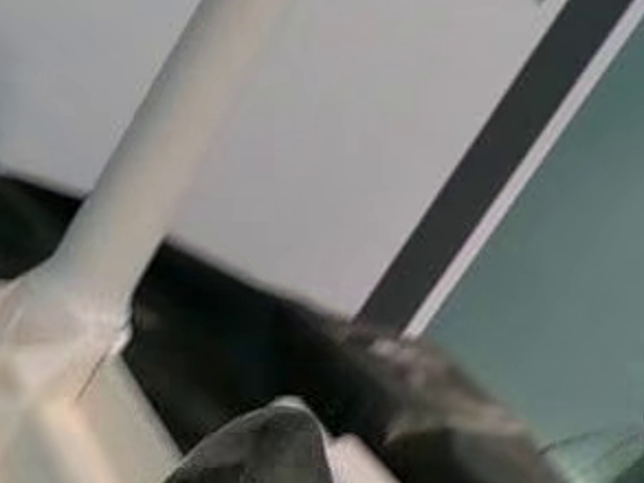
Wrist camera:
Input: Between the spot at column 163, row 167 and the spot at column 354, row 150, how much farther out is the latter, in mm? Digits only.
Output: 465
